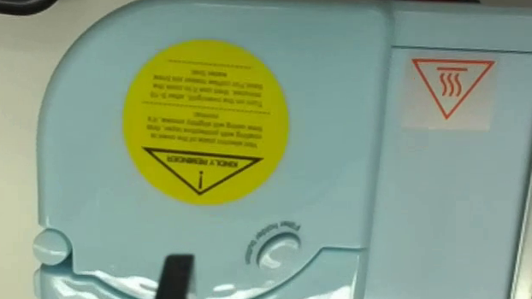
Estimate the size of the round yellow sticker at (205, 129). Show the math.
Real size ≈ 6.4 cm
Edge pixels: (205, 39), (205, 204)
Apparent size = 204 - 39 = 165 px
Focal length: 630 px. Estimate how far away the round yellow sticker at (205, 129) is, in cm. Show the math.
Depth = focal length * real size / apparent size = 630 * 6.4 / 165 = 24.4 cm
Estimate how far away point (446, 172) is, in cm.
25.2
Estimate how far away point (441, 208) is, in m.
0.26
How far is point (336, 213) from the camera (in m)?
0.25
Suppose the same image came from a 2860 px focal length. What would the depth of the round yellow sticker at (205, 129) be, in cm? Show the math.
Depth = focal length * real size / apparent size = 2860 * 6.4 / 165 = 110.9 cm
